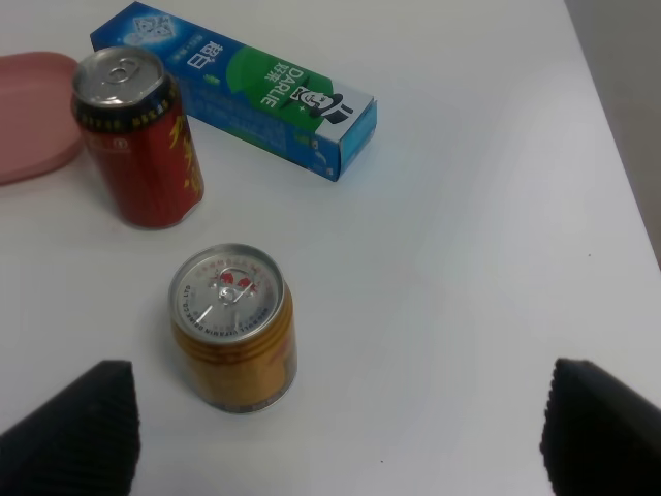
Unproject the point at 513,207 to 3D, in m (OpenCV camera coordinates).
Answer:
(0.139, -0.033, 0.468)

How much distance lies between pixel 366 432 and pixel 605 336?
0.17m

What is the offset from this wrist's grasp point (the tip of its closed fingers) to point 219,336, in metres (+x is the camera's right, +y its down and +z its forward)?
(-0.059, 0.012, 0.193)

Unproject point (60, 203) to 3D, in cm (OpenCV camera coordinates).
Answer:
(-20.2, -3.7, 47.4)

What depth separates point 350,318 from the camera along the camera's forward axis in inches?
16.17

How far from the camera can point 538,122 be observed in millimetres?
524

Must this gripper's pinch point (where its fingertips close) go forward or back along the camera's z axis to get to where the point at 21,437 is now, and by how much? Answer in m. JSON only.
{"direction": "back", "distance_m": 0.033}

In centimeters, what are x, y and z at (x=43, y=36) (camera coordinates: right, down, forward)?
(-26.6, -20.1, 58.8)

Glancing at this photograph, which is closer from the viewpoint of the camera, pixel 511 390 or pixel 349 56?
pixel 511 390

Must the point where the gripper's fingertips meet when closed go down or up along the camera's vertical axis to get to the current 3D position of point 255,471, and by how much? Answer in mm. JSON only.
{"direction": "down", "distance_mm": 93}

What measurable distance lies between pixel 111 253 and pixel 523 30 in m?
0.43

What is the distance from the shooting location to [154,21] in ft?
1.72

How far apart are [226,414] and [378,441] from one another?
3.58 inches

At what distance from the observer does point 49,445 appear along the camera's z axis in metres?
0.09

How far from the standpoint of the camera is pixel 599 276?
0.43 meters

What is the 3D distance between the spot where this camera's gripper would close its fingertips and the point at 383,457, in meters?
0.25

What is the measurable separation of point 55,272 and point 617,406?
0.41 metres

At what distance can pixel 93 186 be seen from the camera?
0.48 meters

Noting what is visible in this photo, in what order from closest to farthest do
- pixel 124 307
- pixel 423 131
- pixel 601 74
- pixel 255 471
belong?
pixel 255 471 → pixel 124 307 → pixel 423 131 → pixel 601 74

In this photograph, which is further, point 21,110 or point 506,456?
point 21,110

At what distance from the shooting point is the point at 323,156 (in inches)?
18.49

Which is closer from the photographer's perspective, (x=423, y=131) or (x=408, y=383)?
(x=408, y=383)

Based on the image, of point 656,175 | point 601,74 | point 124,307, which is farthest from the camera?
point 656,175

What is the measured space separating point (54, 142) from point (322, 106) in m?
0.22

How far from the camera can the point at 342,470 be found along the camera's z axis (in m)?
0.35

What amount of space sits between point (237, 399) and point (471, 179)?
9.91 inches

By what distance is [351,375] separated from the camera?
0.39 metres
